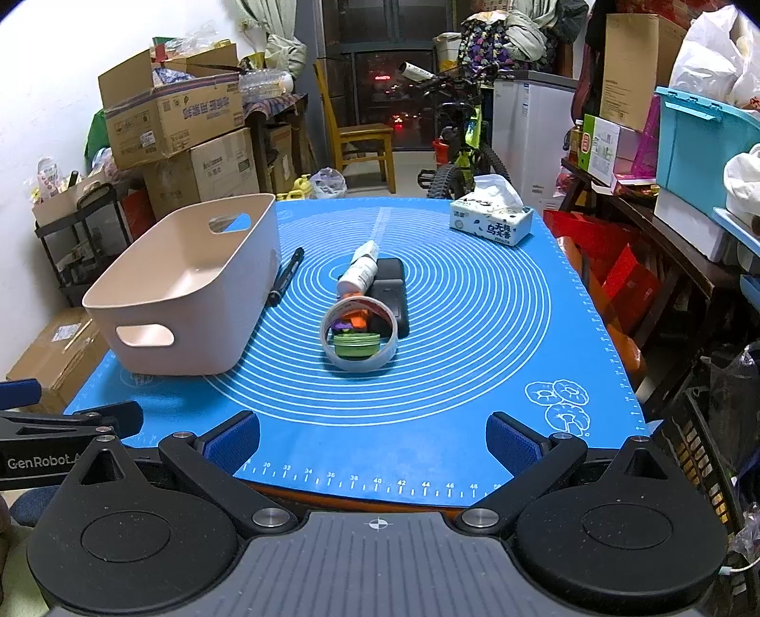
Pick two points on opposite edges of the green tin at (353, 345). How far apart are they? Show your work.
True span ≈ 4.9 cm
Edges: (333, 345), (380, 345)
Span in pixels = 380 - 333 = 47 px
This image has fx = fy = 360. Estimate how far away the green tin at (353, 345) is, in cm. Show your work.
Distance from the camera = focal length × true span / span in pixels = 360 × 4.9 / 47 = 37.5 cm
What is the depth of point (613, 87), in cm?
76.7
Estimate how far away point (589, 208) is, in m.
1.189
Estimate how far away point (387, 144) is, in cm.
197.2
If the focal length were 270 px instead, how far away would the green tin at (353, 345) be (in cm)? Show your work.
Distance from the camera = focal length × true span / span in pixels = 270 × 4.9 / 47 = 28.1 cm
